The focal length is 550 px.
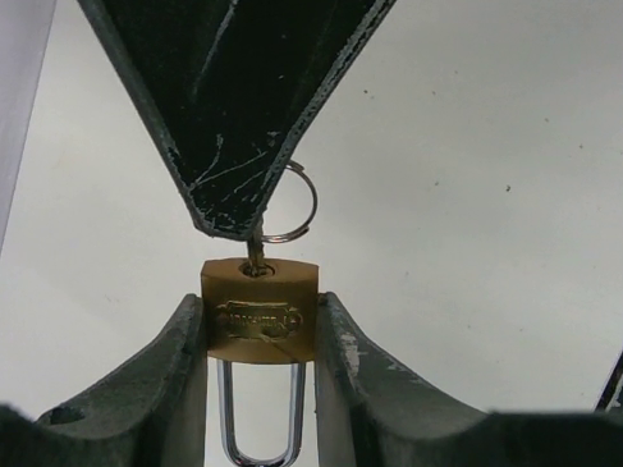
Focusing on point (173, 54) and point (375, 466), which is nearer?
point (375, 466)

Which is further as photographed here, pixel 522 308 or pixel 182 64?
pixel 522 308

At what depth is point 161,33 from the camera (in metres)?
0.094

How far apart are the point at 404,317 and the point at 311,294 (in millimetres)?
295

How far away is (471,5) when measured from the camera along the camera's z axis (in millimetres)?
397

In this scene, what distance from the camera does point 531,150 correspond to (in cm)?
37.5

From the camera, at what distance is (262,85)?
10.6 centimetres

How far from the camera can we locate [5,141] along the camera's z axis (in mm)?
715

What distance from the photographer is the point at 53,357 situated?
66.5 centimetres

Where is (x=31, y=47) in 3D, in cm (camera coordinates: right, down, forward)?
(-36.8, -24.4, 69.6)

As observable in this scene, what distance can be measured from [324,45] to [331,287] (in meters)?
0.361

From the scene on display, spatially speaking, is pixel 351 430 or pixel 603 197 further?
pixel 603 197

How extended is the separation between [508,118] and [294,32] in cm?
31.6

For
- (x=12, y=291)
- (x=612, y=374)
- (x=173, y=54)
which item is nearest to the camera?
(x=173, y=54)

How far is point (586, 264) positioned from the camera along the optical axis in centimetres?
35.8

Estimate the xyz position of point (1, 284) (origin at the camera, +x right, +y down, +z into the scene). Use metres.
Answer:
(-0.430, 0.071, 0.735)

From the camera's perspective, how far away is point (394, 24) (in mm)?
428

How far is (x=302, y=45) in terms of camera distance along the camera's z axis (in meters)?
0.103

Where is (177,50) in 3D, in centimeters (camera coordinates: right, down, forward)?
(-2.4, -3.3, 9.7)

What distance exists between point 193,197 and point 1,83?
0.709 m

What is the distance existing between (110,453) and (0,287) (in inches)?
31.90

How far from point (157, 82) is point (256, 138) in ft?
0.076

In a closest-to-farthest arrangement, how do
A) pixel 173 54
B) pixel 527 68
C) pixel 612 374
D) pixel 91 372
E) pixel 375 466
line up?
pixel 375 466 < pixel 173 54 < pixel 612 374 < pixel 527 68 < pixel 91 372
